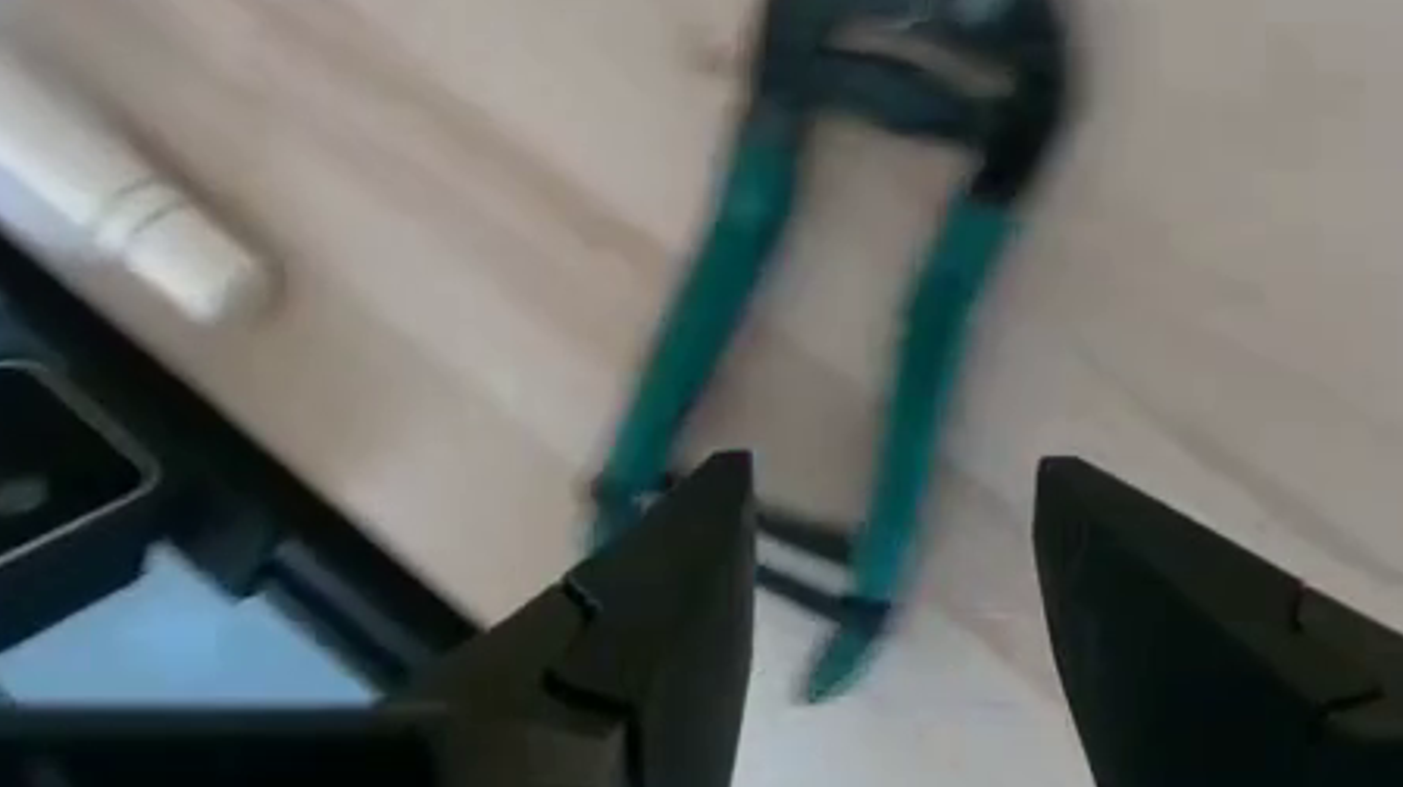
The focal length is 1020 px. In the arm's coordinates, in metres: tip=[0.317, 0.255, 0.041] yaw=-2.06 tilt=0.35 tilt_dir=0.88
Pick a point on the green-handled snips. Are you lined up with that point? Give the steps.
Green-handled snips: pixel (945, 329)
Spot straight below the gripper: (991, 362)
Error right in the picture: about -0.005 m
Error up in the picture: about 0.007 m
Picture right, in the arm's axes = (cos(yaw), sin(yaw)) = (cos(-2.06), sin(-2.06)) = (-0.470, -0.883)
Picture up, in the arm's axes = (-sin(yaw), cos(yaw)) = (0.883, -0.470)
Move = error right * picture right + error up * picture up = -0.005 * (-0.470, -0.883) + 0.007 * (0.883, -0.470) = (0.009, 0.001) m
New position = tip + move = (0.317, 0.255) + (0.009, 0.001) = (0.326, 0.256) m
Distance to move = sqrt(0.009^2 + 0.001^2) = 0.009 m
Lined up (within 0.02 m)? 0.009 < 0.02, so yes
